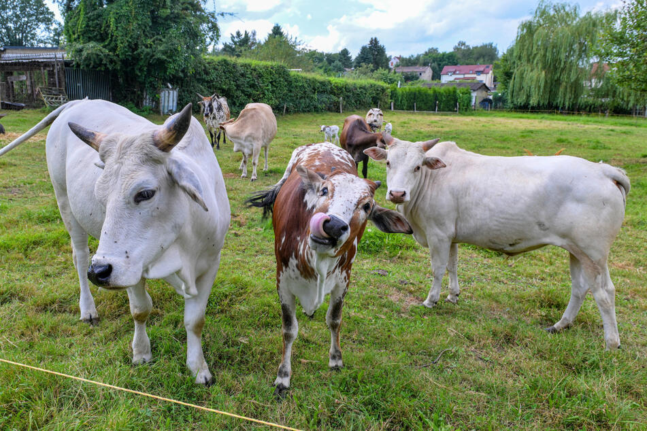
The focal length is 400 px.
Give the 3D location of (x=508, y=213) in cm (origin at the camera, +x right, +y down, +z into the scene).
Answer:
(180, -2, 391)

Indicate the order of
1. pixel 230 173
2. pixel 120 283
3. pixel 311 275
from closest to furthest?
pixel 120 283
pixel 311 275
pixel 230 173

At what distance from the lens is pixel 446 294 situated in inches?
187

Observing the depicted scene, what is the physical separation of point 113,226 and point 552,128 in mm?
26226

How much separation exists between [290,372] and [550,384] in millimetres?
1835

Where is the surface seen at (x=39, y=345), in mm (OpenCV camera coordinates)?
(-2161, 992, 3062)

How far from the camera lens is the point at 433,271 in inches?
171

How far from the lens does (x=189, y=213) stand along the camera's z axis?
8.01 feet

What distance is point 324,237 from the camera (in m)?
2.13

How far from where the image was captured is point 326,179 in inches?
99.7

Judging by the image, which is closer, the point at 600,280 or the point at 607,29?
the point at 600,280

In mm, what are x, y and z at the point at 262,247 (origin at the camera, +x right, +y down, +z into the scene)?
(-844, 436, 5543)

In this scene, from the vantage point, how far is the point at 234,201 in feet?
24.7

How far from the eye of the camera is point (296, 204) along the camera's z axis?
9.50ft

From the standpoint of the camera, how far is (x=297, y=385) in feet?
9.59

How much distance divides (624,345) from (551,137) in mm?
16912

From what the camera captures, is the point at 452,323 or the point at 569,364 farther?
the point at 452,323

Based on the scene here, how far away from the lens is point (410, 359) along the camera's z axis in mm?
3287

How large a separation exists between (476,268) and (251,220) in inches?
138

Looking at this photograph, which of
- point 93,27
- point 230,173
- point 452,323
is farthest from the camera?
point 93,27

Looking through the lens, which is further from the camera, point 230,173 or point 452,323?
point 230,173

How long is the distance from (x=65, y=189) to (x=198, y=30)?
732 inches

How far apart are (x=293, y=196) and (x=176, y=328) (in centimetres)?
162
